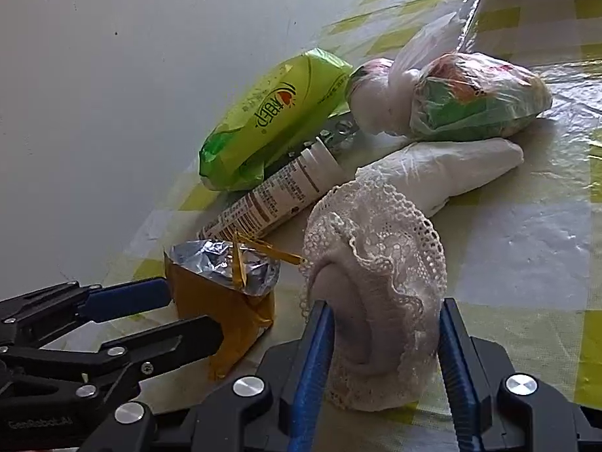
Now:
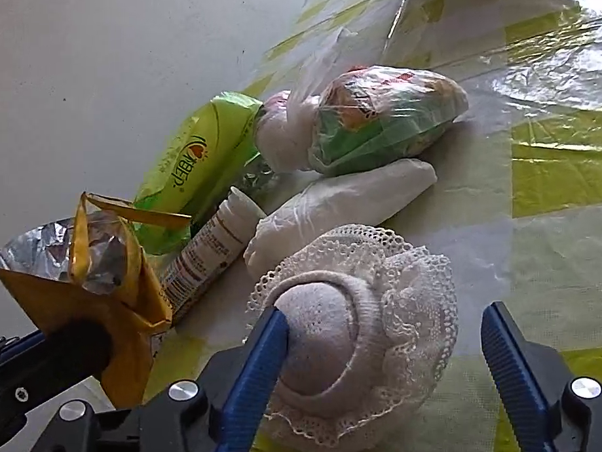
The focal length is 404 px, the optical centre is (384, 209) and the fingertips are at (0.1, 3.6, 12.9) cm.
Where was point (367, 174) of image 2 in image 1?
[468, 144]
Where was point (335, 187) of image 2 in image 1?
[441, 149]
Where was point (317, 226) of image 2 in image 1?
[423, 182]
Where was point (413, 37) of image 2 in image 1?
[492, 37]
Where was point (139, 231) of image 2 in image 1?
[210, 163]
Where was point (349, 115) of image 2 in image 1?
[460, 89]
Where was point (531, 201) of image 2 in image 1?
out of view
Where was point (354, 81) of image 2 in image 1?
[462, 61]
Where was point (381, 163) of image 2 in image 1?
[478, 137]
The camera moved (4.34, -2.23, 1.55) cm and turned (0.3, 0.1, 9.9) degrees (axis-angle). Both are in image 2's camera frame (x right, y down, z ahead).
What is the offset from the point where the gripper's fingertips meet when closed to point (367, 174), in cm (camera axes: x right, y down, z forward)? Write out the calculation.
Same point in image 1: (468, 144)
Lens distortion: small
Without the rotation = (468, 144) rotated by (-0.3, -0.1, -9.9) degrees = (455, 133)
Disparity in x = 455 - 367 = 88 px
Pixels from centre = 455 - 384 = 71 px
Depth = (focal length * move right - pixels from centre * move ahead) / disparity = (404 * 4.34 - 71 * 1.55) / 88 = (1753.36 - 110.05) / 88 = 1643.31 / 88 = 18.7 cm
Right of the camera = (x - centre x) * depth / focal length = (367 - 384) * 18.7 / 404 = -0.8 cm
Down from the camera = (y - centre y) * depth / focal length = (174 - 209) * 18.7 / 404 = -1.6 cm
Offset = (right, down, depth) - fingertips = (-0.8, -1.6, 18.7) - (0.1, 3.6, 12.9) = (-0.9, -5.2, 5.8) cm
Between the fingers? no
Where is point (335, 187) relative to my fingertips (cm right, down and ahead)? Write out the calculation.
Same point in image 1: (441, 149)
Lens distortion: small
Without the rotation = (441, 149) rotated by (-0.3, -0.1, -9.9) degrees = (429, 142)
Disparity in x = 429 - 335 = 94 px
Pixels from centre = 429 - 384 = 45 px
Depth = (focal length * move right - pixels from centre * move ahead) / disparity = (404 * 4.34 - 45 * 1.55) / 94 = (1753.36 - 69.75) / 94 = 1683.61 / 94 = 17.9 cm
Right of the camera = (x - centre x) * depth / focal length = (335 - 384) * 17.9 / 404 = -2.2 cm
Down from the camera = (y - centre y) * depth / focal length = (187 - 209) * 17.9 / 404 = -1.0 cm
Offset = (right, down, depth) - fingertips = (-2.2, -1.0, 17.9) - (0.1, 3.6, 12.9) = (-2.3, -4.6, 5.0) cm
Between the fingers? no
